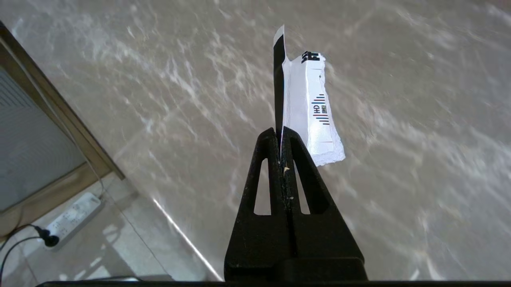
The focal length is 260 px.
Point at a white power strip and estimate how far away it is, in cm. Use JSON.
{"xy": [74, 219], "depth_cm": 94.3}
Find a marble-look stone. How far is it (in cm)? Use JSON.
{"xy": [180, 99], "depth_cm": 22.3}
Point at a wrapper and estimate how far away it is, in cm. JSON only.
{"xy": [309, 108], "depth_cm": 11.5}
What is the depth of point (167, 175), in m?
0.180
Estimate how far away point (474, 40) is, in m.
0.295
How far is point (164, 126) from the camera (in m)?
0.205
